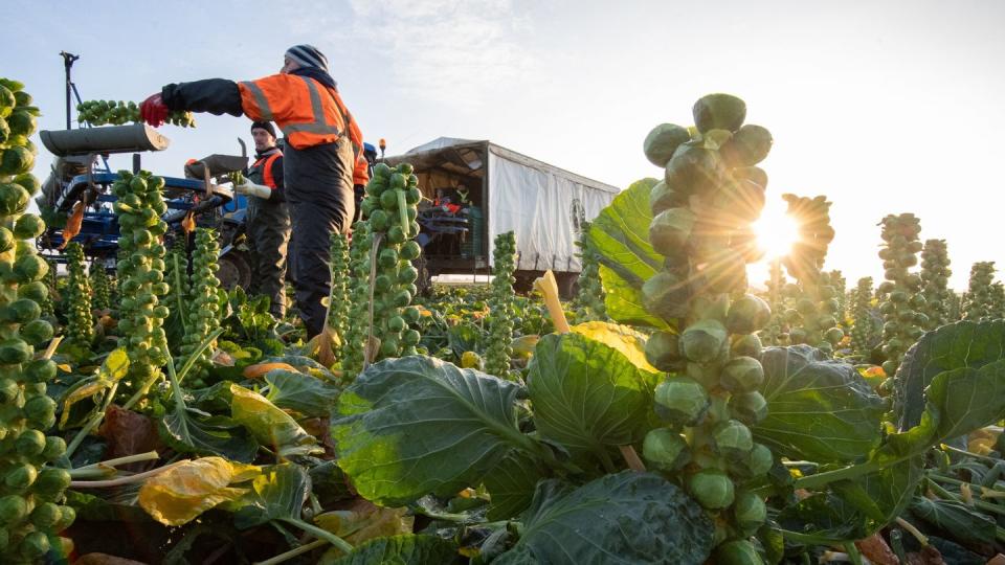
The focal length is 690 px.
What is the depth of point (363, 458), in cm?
112.8
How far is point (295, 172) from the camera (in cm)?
392.6
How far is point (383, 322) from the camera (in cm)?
162.3
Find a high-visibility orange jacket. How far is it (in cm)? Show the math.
Pixel: (276, 106)
Edge pixels: (163, 87), (360, 133)
Size in pixels = sqrt((360 - 163)^2 + (133 - 87)^2) = 202 px
Real size ≈ 111.7 cm
Distance from the camera = focal length * real size / size in pixels = 690 * 111.7 / 202 = 381.5 cm
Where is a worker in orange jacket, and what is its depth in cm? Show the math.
Pixel: (304, 154)
Edge pixels: (260, 78), (322, 328)
Size in pixels = sqrt((322 - 260)^2 + (328 - 78)^2) = 258 px
Real size ≈ 144.2 cm
Distance from the camera = focal length * real size / size in pixels = 690 * 144.2 / 258 = 385.7 cm
